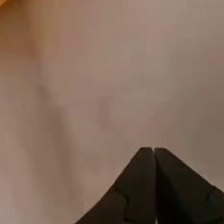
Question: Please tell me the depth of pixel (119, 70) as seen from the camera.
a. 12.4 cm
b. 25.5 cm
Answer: a.

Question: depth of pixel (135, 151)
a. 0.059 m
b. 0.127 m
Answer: b.

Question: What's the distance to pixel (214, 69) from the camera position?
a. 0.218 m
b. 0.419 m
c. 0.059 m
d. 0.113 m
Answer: d.

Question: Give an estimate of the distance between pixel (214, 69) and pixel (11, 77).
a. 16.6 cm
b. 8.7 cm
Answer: b.

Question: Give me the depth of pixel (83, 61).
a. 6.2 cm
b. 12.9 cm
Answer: b.

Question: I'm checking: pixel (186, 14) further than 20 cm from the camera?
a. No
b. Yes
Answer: a.

